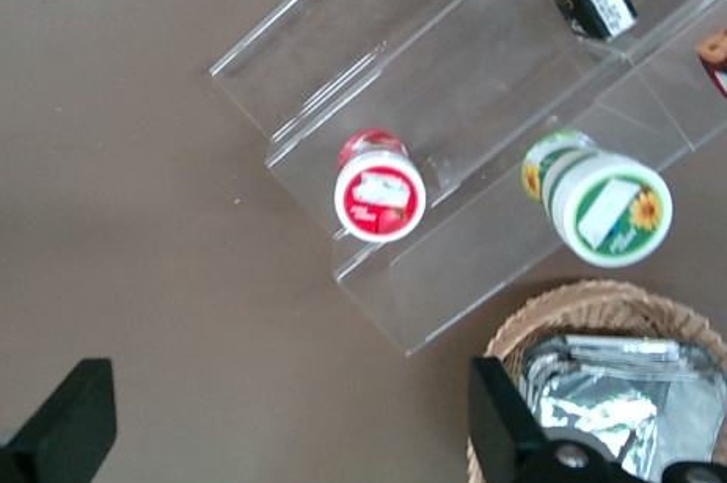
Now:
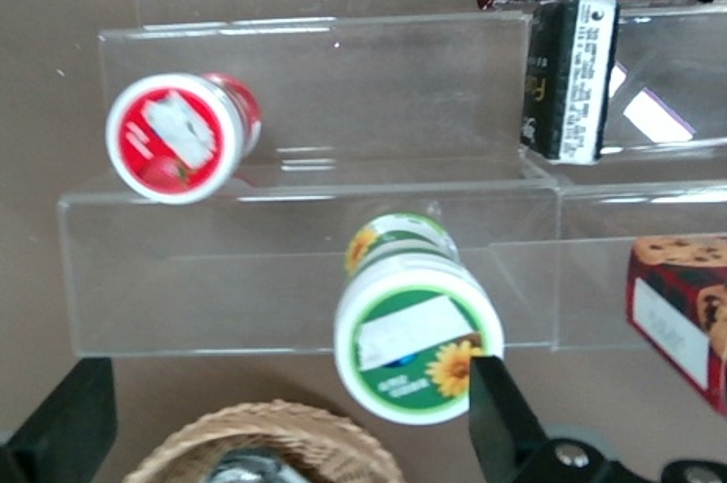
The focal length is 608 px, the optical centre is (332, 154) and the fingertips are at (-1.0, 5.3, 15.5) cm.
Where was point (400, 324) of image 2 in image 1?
[598, 210]
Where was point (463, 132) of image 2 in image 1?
[532, 53]
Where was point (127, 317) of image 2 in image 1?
[422, 313]
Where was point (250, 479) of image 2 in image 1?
[552, 358]
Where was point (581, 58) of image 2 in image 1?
out of view
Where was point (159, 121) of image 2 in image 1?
[367, 195]
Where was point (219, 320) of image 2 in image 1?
[475, 278]
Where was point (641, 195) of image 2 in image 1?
[682, 20]
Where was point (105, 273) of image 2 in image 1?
[392, 300]
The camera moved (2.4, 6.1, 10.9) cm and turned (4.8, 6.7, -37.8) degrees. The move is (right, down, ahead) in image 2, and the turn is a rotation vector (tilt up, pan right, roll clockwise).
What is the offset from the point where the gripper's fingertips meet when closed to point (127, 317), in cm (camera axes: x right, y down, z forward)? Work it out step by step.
In image 1: (422, 313)
Lens distortion: small
With the camera's turn undone = (422, 313) rotated by (-4.8, -6.7, 37.8) degrees = (221, 365)
Shift in x = 221 - 127 = 94 px
Pixels from centre = 221 - 332 = -111 px
Depth = (focal length · move right - pixels from centre · move ahead) / shift = (608 · 2.4 - (-111) · 10.9) / 94 = (1459.2 - (-1209.9)) / 94 = 2669.1 / 94 = 28.4 cm
Right of the camera = (x - centre x) · depth / focal length = (127 - 332) · 28.4 / 608 = -9.6 cm
Down from the camera = (y - centre y) · depth / focal length = (317 - 154) · 28.4 / 608 = 7.6 cm
Offset = (right, down, depth) - fingertips = (-9.6, 7.6, 28.4) - (-1.0, 5.3, 15.5) = (-8.6, 2.3, 12.9) cm
Would the fingertips close on that exact spot? no
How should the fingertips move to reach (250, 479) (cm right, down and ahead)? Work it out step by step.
In image 1: (552, 358)
Lens distortion: small
With the camera's turn undone = (552, 358) rotated by (-4.8, -6.7, 37.8) degrees = (298, 481)
Shift in x = 298 - 250 = 48 px
Pixels from centre = 298 - 332 = -34 px
Depth = (focal length · move right - pixels from centre · move ahead) / shift = (608 · 2.4 - (-34) · 10.9) / 48 = (1459.2 - (-370.6)) / 48 = 1829.8 / 48 = 38.1 cm
Right of the camera ≈ -5.2 cm
Down from the camera ≈ 20.6 cm
Offset = (right, down, depth) - fingertips = (-5.2, 20.6, 38.1) - (-1.0, 5.3, 15.5) = (-4.2, 15.3, 22.6) cm
Would the fingertips close on that exact spot? no
